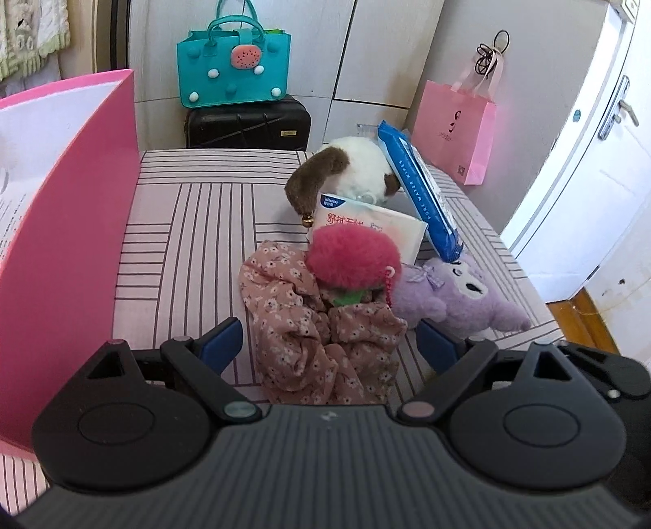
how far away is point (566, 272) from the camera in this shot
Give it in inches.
40 in

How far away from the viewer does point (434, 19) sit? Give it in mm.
832 mm

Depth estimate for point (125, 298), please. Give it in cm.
17 cm

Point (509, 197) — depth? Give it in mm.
726 mm

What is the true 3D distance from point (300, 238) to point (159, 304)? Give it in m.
0.12 m

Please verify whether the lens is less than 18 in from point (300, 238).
yes

